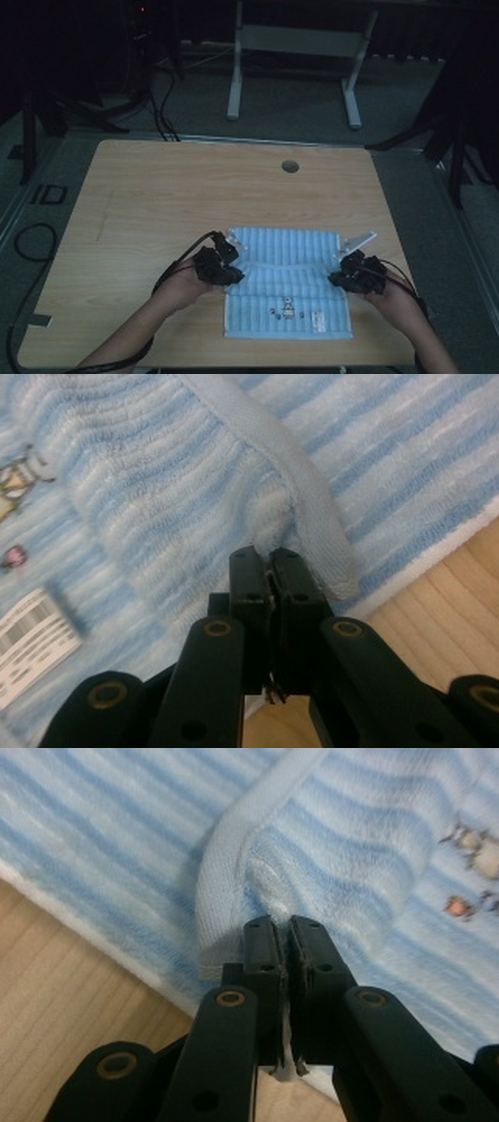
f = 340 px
Operator: Looking at this photo, what's the depth of the point at (122, 545)? Use cm. Tell me briefly.
Robot: I'd estimate 11.7 cm.
Operator: What's the distance from my viewpoint to the label near (24, 647)? Use cm. Tell me briefly.
Robot: It's roughly 10.9 cm from the lens.
Operator: the depth at the point at (321, 404)? Use cm. Tell me briefly.
Robot: Approximately 13.2 cm.
Operator: How far does the towel near (134, 460) lie from the point of view of this shot? Use cm. Tell me briefly.
Robot: It's roughly 12.6 cm from the lens.
Operator: From the camera, how far is the point at (0, 462)? Use cm. Tell me briefly.
Robot: Around 12.6 cm.
Operator: Could you estimate how far the point at (337, 458) is from the camera? Use cm. Tell me briefly.
Robot: 12.7 cm from the camera.
Operator: What depth does the camera see the point at (115, 425) at? Use cm. Tell me briefly.
Robot: About 12.9 cm.
Operator: Give the depth of the point at (402, 545) relative to the camera. Use cm. Tell me briefly.
Robot: 12.2 cm, roughly.
